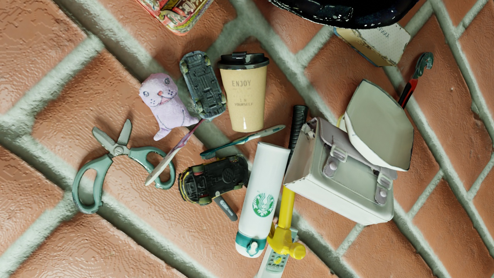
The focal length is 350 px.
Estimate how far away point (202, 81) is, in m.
0.606
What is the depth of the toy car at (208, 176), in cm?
65.4
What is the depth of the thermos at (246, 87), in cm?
63.9
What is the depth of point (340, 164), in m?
0.622
